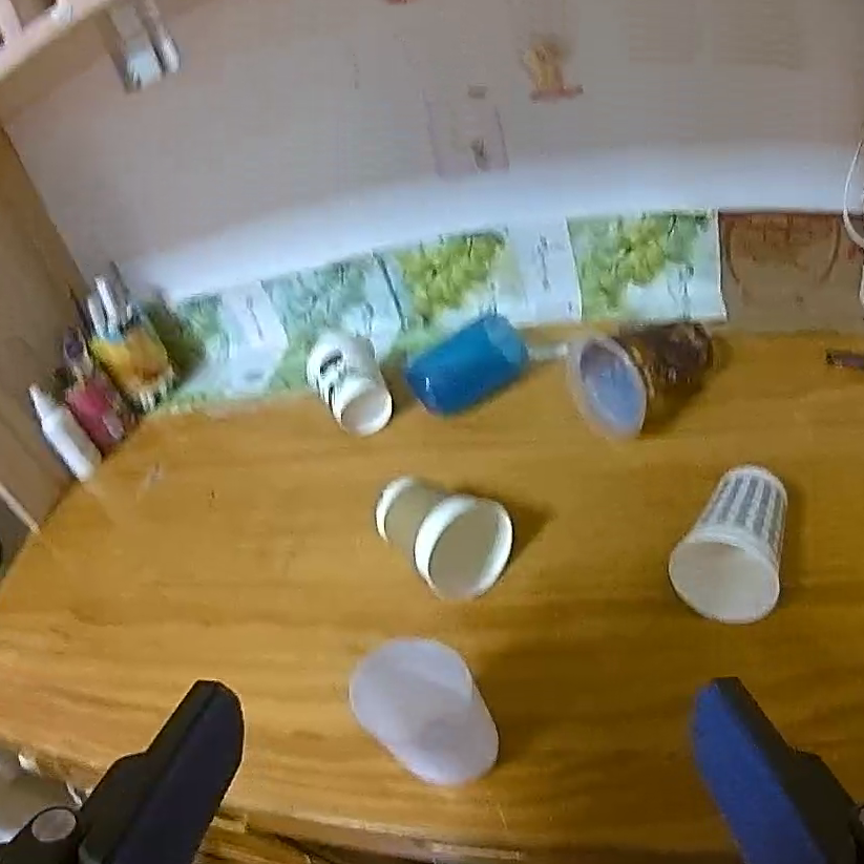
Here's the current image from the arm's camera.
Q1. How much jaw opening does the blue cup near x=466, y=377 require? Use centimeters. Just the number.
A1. 7

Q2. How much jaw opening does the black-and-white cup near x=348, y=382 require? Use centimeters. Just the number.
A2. 7

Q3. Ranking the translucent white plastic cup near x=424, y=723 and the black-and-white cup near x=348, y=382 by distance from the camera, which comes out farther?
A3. black-and-white cup

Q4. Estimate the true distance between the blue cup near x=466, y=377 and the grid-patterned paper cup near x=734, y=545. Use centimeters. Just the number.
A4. 31

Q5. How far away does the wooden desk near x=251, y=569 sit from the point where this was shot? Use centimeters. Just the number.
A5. 54

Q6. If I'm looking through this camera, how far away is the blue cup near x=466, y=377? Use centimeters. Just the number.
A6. 59

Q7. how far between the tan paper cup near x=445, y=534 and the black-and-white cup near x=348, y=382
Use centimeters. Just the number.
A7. 23

